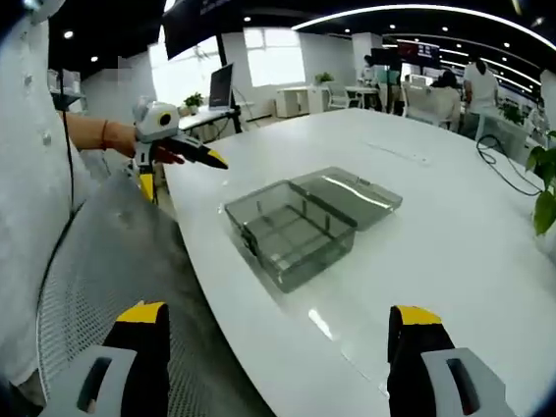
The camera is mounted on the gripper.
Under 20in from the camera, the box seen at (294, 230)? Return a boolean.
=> True
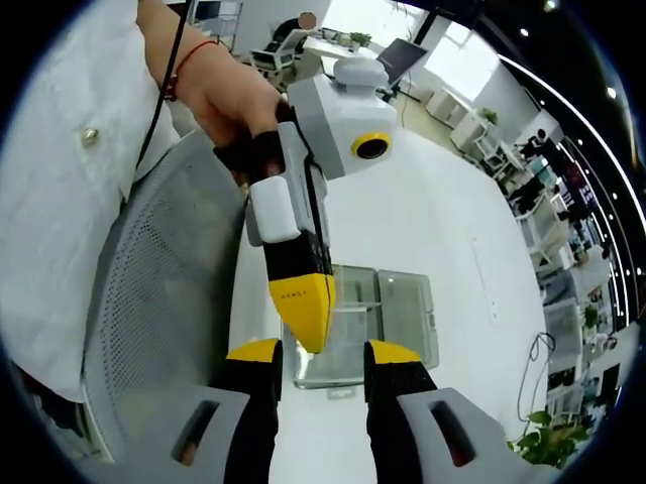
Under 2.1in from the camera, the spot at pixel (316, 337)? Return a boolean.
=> False
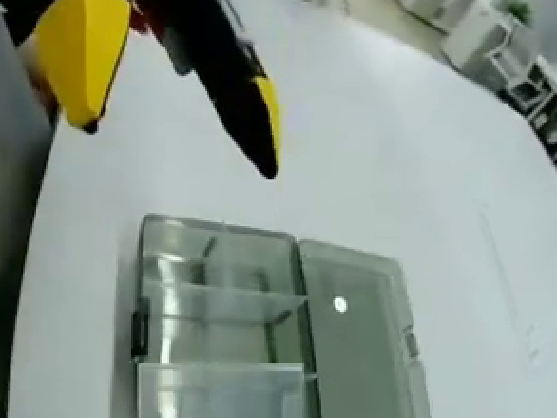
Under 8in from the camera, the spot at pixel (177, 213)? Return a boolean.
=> False
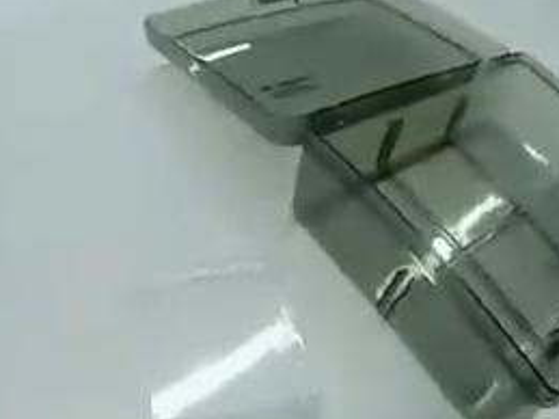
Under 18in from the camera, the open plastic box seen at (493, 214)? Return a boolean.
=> True
